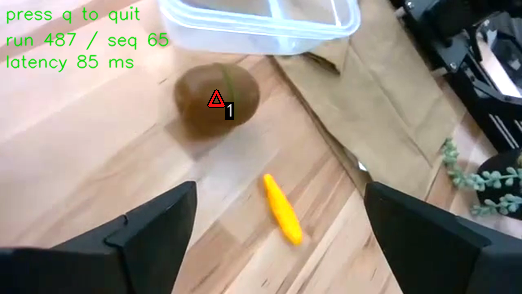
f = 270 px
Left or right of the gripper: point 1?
Left
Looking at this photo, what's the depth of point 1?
18.6 cm
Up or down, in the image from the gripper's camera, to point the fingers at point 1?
Up
